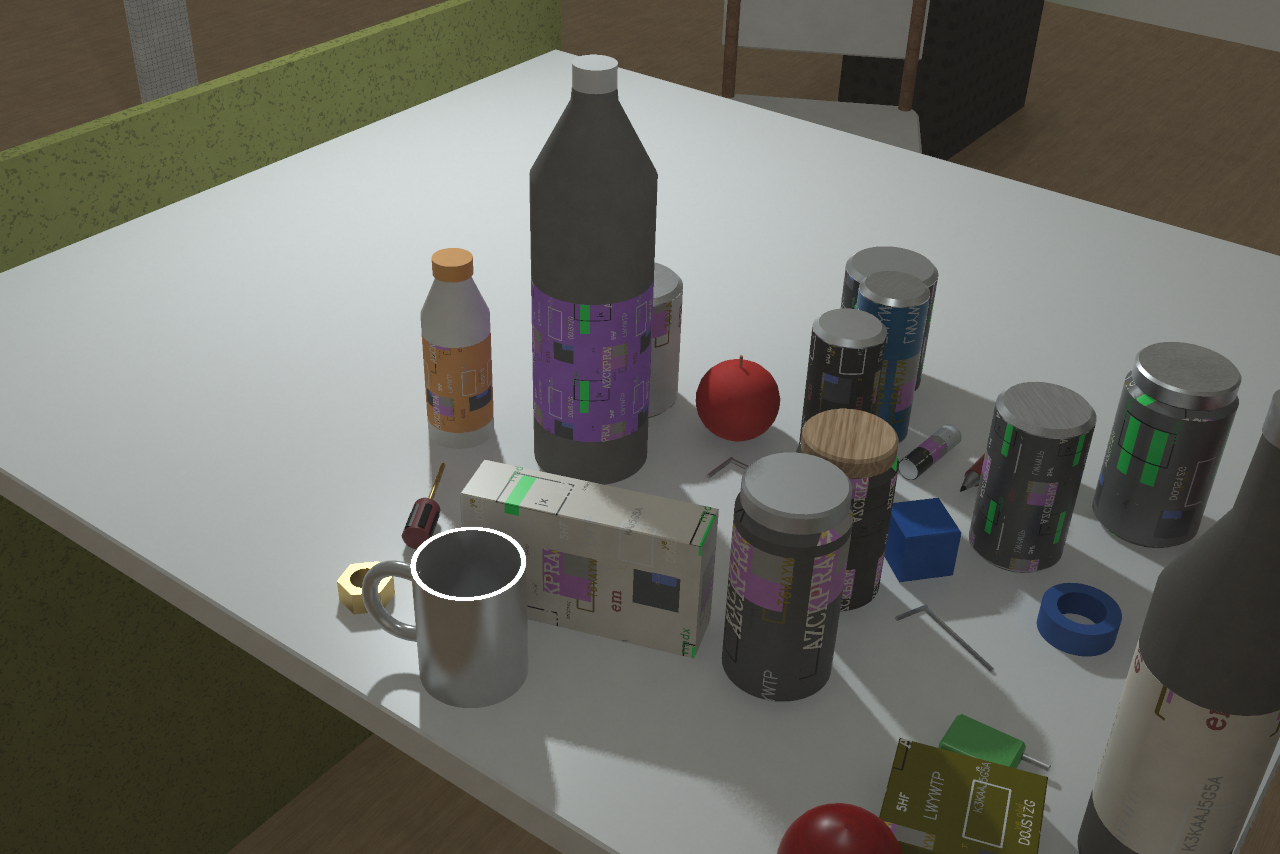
- Is the breadth of the roll of tape smaller than 0.1 m? Reply YES or NO.
- YES
- Is the breadth of the bottle at [457, 354] smaller than 0.1 m? Reply YES or NO.
- YES
- Is the breadth of the jar at [1166, 444] smaller than 0.15 m? Reply YES or NO.
- YES
